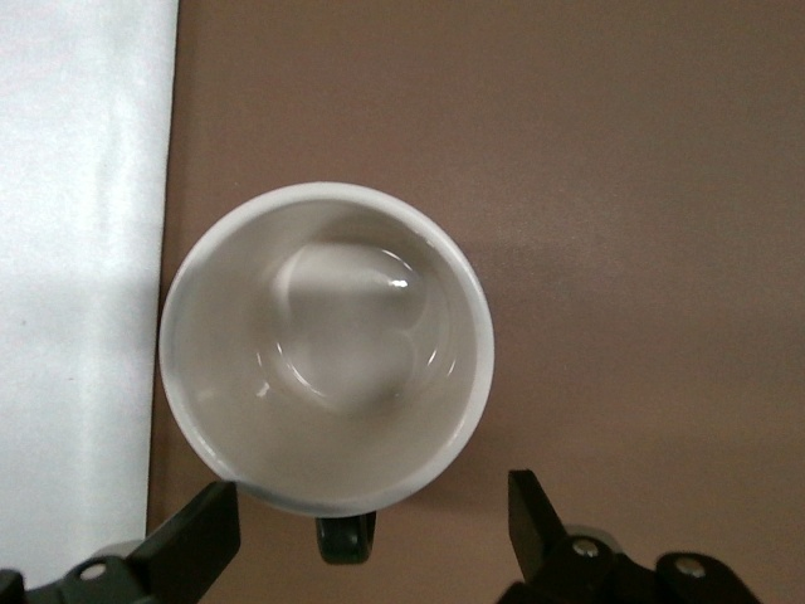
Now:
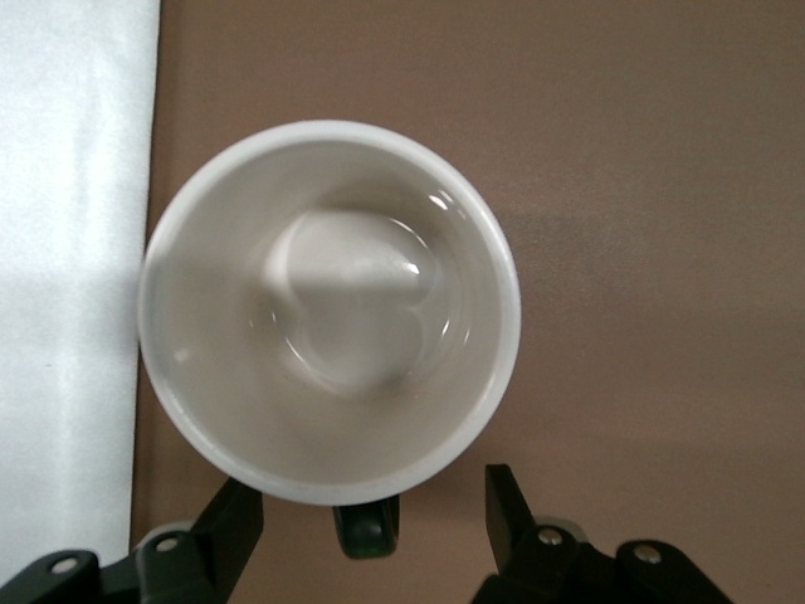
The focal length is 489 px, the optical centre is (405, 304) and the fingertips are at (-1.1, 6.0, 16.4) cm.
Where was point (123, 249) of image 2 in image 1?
[142, 274]
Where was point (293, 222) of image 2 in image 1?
[295, 253]
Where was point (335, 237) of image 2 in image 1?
[333, 266]
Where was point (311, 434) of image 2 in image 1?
[309, 447]
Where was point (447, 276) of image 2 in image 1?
[435, 304]
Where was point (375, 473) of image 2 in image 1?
[365, 487]
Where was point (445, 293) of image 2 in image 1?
[435, 317]
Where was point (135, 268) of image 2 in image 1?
[153, 291]
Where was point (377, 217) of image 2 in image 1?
[373, 247]
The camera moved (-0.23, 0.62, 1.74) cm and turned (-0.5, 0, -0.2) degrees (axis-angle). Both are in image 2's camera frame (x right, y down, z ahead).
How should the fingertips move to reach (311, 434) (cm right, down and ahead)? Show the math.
Match in image 1: (309, 447)
Lens distortion: small
Corrected for the turn = (309, 447) rotated by (0.5, 0, 0.2) degrees = (309, 442)
Disparity in y = 442 - 434 = 8 px, too small to triangulate
Estimated depth: about 15.9 cm
Right of the camera = (x - centre x) * depth / focal length = (311 - 405) * 15.9 / 489 = -3.1 cm
Down from the camera = (y - centre y) * depth / focal length = (434 - 304) * 15.9 / 489 = 4.2 cm
From the fingertips = (right, down, depth) - fingertips = (-3.1, 4.2, 15.9) - (-1.1, 6.0, 16.4) = (-2.0, -1.8, -0.5) cm
Between the fingers? maybe
